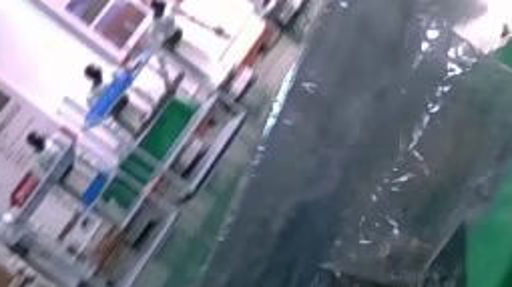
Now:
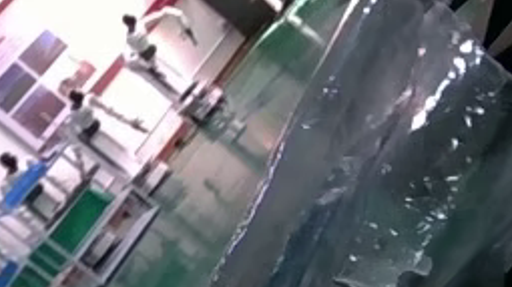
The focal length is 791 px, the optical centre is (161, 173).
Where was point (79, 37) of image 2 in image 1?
out of view
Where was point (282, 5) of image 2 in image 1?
out of view
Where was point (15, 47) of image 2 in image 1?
out of view
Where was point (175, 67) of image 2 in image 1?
out of view
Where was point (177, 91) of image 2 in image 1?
out of view
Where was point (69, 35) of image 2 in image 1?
out of view
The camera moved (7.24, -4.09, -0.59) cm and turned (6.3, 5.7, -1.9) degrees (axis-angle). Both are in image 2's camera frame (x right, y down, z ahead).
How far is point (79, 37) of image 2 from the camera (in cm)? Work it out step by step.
Same point in image 1: out of view, so can't triangulate
Depth by eye: about 966.8 cm
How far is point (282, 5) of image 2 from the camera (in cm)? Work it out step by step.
Same point in image 1: out of view, so can't triangulate
Depth by eye: about 892.5 cm
